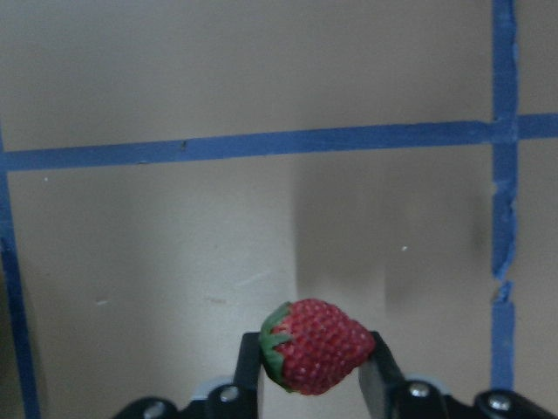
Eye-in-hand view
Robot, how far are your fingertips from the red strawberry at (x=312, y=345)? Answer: ~3.0 cm
